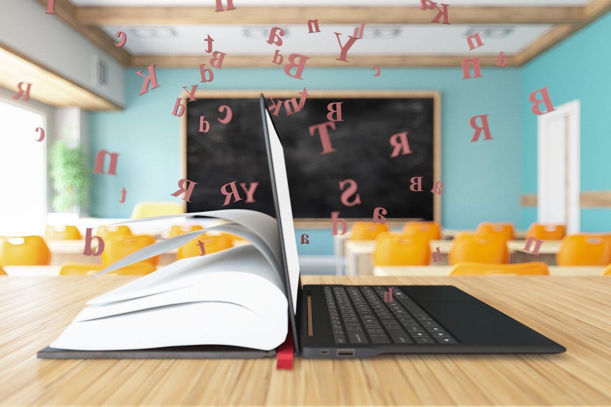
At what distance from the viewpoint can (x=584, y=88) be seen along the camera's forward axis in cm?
489

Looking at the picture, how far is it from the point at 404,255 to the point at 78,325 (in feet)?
8.54

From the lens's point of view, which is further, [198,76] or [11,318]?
[198,76]

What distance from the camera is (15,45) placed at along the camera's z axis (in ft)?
12.8

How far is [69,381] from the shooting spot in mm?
375

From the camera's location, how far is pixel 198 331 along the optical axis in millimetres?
431

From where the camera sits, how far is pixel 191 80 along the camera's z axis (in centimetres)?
632

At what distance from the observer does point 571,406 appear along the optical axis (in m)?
0.33

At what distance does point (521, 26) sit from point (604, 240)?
11.9ft

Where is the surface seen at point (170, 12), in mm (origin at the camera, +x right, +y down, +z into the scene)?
(-1567, -2228, 4727)

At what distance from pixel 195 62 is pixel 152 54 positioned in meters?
0.65

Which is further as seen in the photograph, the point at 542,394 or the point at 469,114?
the point at 469,114

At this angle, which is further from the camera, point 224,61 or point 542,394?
point 224,61

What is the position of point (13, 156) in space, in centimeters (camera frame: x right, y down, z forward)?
(-379, -61, 527)

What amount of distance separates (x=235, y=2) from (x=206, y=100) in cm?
194

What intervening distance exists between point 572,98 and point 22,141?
7146 mm

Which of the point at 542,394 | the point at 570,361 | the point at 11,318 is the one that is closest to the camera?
the point at 542,394

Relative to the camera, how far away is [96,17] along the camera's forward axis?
15.5ft

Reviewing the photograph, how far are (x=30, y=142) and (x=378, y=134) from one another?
498 cm

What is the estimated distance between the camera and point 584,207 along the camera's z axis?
191 inches

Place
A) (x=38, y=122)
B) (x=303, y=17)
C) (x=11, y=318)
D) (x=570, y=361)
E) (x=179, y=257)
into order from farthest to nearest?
(x=38, y=122) > (x=303, y=17) > (x=179, y=257) > (x=11, y=318) > (x=570, y=361)

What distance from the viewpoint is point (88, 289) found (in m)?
0.79

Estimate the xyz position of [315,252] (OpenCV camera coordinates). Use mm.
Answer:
(148, 767, 6309)
